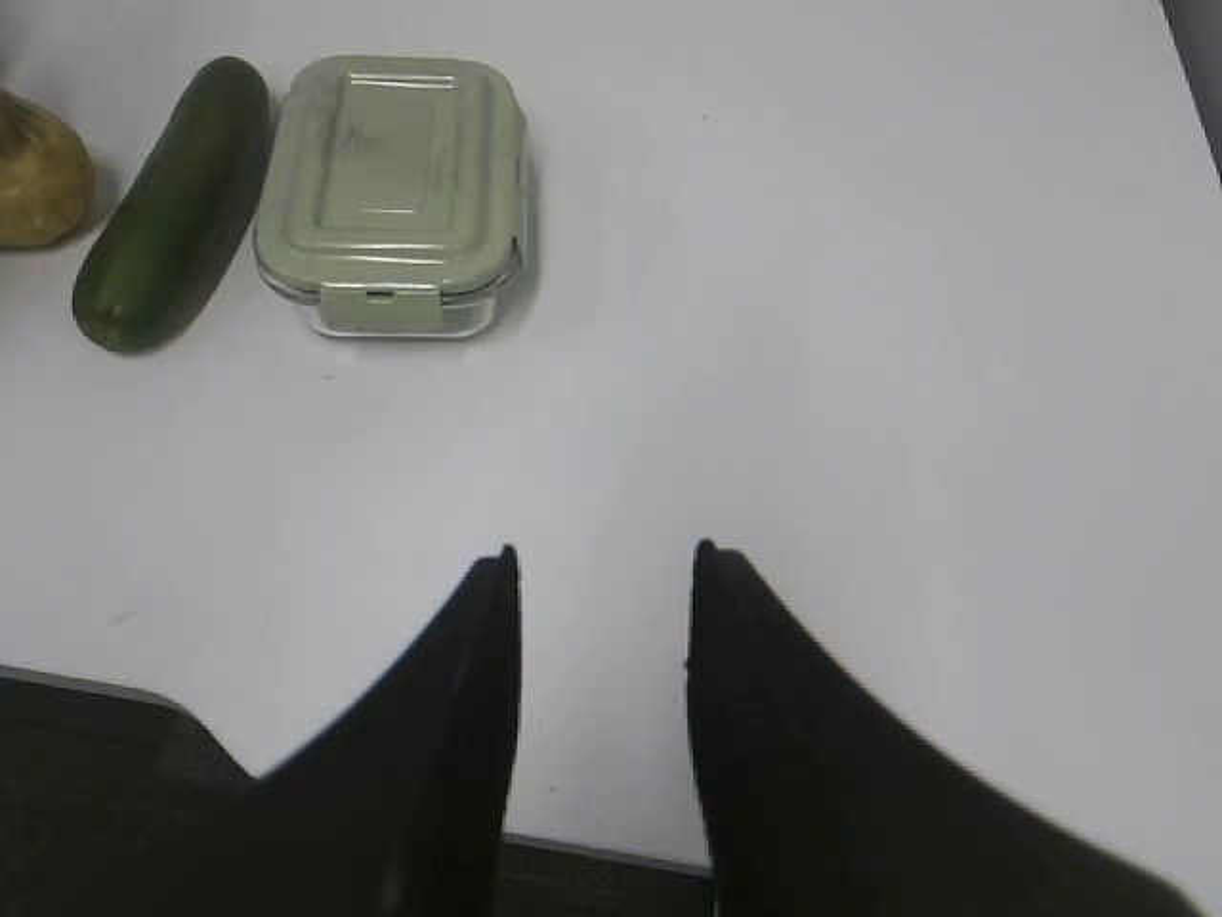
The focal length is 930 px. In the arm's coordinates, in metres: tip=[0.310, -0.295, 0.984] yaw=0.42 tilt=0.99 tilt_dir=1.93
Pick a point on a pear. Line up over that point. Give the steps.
Pear: pixel (39, 172)
Going straight down, the gripper lands at: (541, 857)
Gap right in the picture ~ -0.215 m
Gap up in the picture ~ 0.260 m
Picture right, in the arm's axes = (cos(yaw), sin(yaw)) = (cos(0.42), sin(0.42)) = (0.913, 0.408)
Picture up, in the arm's axes = (-sin(yaw), cos(yaw)) = (-0.408, 0.913)
Move = gap right * picture right + gap up * picture up = -0.215 * (0.913, 0.408) + 0.260 * (-0.408, 0.913) = (-0.302, 0.150) m
New position = tip + move = (0.310, -0.295) + (-0.302, 0.150) = (0.008, -0.145) m
Distance to move = sqrt((-0.302)**2 + 0.150**2) = 0.337 m
Lined up before the move (within 0.02 m)? 0.337 >= 0.02, so no
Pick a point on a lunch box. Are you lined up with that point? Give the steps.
Lunch box: pixel (390, 190)
Going straight down, the gripper lands at: (541, 857)
Gap right in the picture ~ -0.068 m
Gap up in the picture ~ 0.241 m
Picture right, in the arm's axes = (cos(yaw), sin(yaw)) = (cos(0.42), sin(0.42)) = (0.913, 0.408)
Picture up, in the arm's axes = (-sin(yaw), cos(yaw)) = (-0.408, 0.913)
Move = gap right * picture right + gap up * picture up = -0.068 * (0.913, 0.408) + 0.241 * (-0.408, 0.913) = (-0.160, 0.192) m
New position = tip + move = (0.310, -0.295) + (-0.160, 0.192) = (0.150, -0.103) m
Distance to move = sqrt((-0.160)**2 + 0.192**2) = 0.250 m
Lined up (within 0.02 m)? 0.250 >= 0.02, so no
